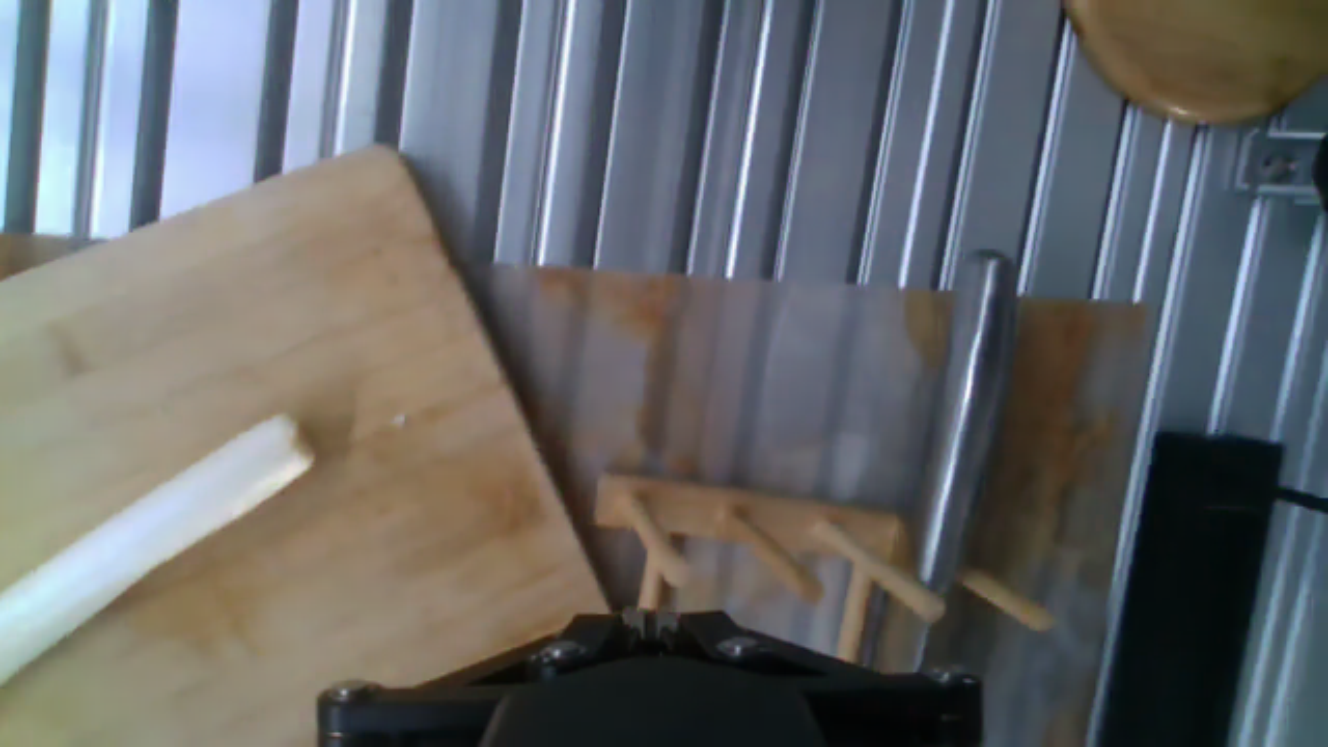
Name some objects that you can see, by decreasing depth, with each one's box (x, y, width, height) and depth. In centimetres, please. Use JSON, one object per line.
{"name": "round wooden board", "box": [1064, 0, 264, 122], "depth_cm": 42.4}
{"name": "brown stained metal sheet", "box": [473, 266, 677, 477], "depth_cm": 41.2}
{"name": "wooden peg rack", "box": [596, 475, 458, 185], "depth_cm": 40.0}
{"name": "wooden cutting board", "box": [0, 149, 606, 598], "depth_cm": 36.2}
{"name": "white stick", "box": [0, 415, 313, 270], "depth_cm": 32.3}

